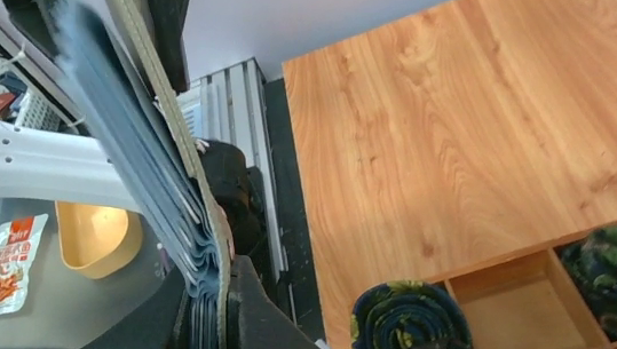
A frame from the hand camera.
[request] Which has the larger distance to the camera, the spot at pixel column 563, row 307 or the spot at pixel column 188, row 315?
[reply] spot at pixel column 563, row 307
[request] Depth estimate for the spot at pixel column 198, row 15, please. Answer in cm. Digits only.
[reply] 68.1
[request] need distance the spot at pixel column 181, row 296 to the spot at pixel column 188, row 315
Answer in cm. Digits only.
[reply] 0.9
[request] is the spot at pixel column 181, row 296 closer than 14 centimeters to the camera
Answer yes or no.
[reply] yes
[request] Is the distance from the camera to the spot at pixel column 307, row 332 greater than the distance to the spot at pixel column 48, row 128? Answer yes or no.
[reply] no
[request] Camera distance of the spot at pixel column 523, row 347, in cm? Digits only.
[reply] 42.6
